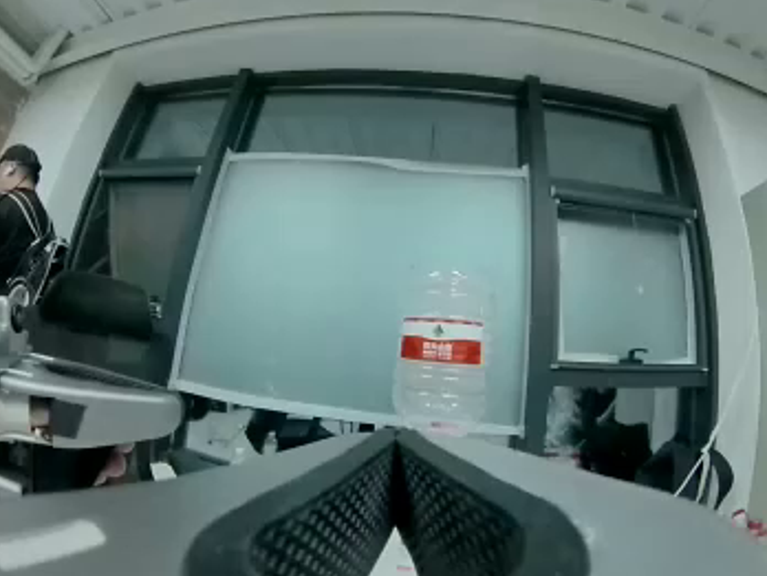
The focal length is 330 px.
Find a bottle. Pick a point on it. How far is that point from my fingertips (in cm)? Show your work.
Where the fingertips would meet: pixel (377, 426), depth ≈ 10.7 cm
Bottle: pixel (444, 356), depth ≈ 72.1 cm
Forward = object depth − fingertip depth = 72.1 − 10.7 = 61.4 cm
Right of the fingertips ≈ 10.8 cm
Down from the fingertips ≈ 13.8 cm
Distance = √(forward² + right² + down²) = √(61.4² + 10.8² + 13.8²) = 63.9 cm
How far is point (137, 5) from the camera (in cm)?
142.7
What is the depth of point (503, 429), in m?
1.264
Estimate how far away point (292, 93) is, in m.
1.822
